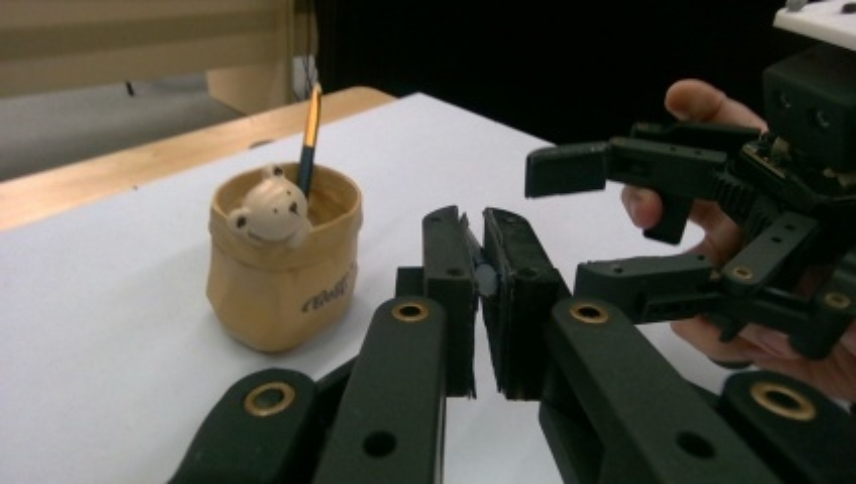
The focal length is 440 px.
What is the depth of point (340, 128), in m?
0.491
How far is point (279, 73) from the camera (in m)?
1.783
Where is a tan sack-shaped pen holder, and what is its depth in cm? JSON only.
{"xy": [281, 281], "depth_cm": 21.2}
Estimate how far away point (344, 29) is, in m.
1.331
